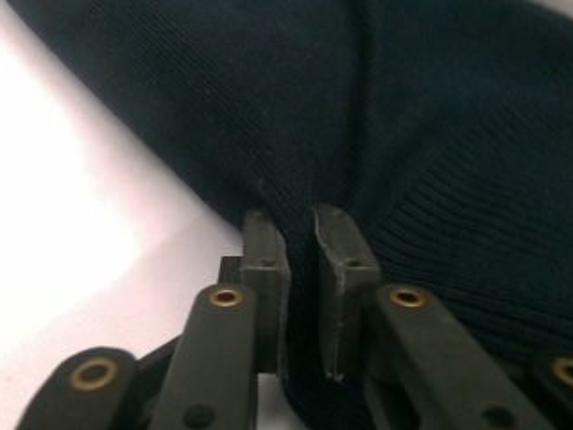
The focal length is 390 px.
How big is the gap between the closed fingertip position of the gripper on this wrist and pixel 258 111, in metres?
0.039

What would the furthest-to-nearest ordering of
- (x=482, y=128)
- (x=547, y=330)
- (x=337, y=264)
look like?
(x=482, y=128) → (x=547, y=330) → (x=337, y=264)

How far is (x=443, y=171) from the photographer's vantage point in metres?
0.166

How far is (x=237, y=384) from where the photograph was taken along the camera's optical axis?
53 mm

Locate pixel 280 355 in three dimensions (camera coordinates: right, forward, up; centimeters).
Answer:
(-0.1, 8.3, -3.0)

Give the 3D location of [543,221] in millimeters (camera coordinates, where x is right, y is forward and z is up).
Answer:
(100, 160, -2)

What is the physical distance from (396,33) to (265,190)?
144 mm

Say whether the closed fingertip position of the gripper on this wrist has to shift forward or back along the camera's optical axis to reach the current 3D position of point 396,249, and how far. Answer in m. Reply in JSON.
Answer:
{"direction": "forward", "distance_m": 0.023}

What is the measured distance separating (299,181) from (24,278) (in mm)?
91

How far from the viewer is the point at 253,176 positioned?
0.344 ft

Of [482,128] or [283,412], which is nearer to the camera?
[283,412]

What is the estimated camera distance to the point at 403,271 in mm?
131

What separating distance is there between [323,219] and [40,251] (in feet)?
0.303

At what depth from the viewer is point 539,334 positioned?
10.6 cm

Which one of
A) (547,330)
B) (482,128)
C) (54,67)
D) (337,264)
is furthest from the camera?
(482,128)

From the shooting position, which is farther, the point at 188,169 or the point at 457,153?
the point at 457,153

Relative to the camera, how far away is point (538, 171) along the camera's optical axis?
0.179 m

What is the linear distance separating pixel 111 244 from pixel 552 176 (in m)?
0.185

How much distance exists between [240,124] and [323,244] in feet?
0.146

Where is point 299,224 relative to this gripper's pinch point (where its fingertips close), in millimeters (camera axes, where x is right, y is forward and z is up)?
(3, -16, 5)

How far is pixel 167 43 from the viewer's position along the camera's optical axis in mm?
119

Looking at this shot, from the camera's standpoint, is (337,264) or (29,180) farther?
(29,180)

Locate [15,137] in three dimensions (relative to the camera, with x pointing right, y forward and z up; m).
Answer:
(-0.101, 0.137, 0.029)

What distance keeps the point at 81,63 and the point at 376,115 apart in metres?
0.120

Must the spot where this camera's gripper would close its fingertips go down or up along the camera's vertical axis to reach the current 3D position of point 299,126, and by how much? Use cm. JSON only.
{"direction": "up", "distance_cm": 3.7}

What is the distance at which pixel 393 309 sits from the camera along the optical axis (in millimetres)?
71

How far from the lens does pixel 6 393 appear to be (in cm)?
9.9
